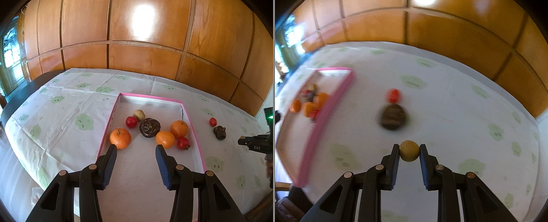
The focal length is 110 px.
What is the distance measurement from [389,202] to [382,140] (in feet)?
0.34

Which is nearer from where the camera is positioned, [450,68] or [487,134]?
[487,134]

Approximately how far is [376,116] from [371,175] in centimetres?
13.3

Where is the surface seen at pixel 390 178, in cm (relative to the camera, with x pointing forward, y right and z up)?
(6.8, -1.4, -4.3)

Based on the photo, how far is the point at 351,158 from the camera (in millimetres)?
148

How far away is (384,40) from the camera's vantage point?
1.143ft

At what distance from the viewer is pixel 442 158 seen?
0.16 meters

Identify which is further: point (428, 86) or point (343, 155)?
point (428, 86)

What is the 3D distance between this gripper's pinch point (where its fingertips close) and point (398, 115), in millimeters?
58

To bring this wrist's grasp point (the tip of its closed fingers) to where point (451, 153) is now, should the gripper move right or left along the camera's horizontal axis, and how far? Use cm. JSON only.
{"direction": "right", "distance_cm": 7.1}

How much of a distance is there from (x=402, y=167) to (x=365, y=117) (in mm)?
112

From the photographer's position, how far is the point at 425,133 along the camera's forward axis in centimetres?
17.6

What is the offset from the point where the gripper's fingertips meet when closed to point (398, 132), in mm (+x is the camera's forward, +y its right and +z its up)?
(46, -19, 14)

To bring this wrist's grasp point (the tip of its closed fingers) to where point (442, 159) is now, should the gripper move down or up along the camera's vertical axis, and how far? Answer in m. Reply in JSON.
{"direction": "down", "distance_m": 0.030}

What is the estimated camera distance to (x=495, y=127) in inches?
7.41

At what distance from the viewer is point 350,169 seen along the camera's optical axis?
0.14m

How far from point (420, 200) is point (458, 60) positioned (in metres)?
0.41

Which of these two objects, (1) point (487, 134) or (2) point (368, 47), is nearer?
(1) point (487, 134)

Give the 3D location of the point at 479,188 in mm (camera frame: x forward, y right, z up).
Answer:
(49, 49, -48)

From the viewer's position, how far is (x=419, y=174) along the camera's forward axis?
145 mm

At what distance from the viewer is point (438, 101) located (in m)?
0.21

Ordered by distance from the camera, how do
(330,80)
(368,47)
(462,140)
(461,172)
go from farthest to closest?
(368,47) > (330,80) > (462,140) > (461,172)

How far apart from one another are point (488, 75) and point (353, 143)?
0.46 meters

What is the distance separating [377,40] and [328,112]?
0.39m

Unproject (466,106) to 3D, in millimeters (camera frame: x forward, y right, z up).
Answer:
(208, 125, 29)

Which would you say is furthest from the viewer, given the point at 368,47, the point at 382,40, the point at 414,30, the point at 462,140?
the point at 382,40

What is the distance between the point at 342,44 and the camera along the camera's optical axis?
0.36 meters
